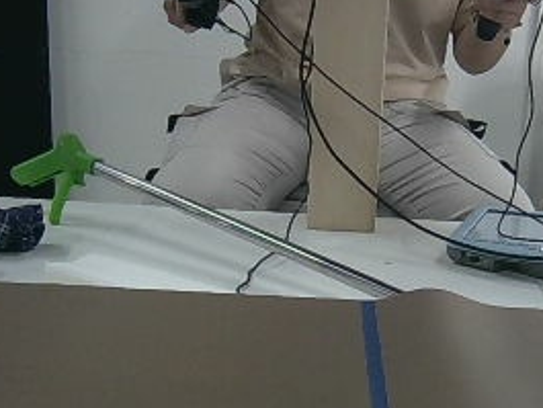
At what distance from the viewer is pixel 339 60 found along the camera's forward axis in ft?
4.145

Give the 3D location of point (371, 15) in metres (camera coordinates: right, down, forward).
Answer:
(0.130, -0.240, 1.251)

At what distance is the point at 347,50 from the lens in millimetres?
1261

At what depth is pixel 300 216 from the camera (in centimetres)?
137.1

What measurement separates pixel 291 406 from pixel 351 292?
1.686 feet

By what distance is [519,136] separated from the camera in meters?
2.586

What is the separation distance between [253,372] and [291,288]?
0.494 m

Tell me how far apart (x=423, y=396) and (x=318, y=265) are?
1.567ft

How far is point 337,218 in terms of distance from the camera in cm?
129.9

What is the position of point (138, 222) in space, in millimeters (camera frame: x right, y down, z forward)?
(-180, 26, 1312)

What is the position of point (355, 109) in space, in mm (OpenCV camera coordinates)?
(111, -123, 1271)

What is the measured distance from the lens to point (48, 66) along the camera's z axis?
8.169 ft

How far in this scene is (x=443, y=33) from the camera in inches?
69.37

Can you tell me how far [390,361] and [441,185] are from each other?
966mm

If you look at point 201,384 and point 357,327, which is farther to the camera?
point 357,327

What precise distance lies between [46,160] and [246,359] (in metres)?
0.784

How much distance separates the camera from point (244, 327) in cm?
63.3

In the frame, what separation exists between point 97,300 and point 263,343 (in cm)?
14.1

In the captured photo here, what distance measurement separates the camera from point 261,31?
5.723ft
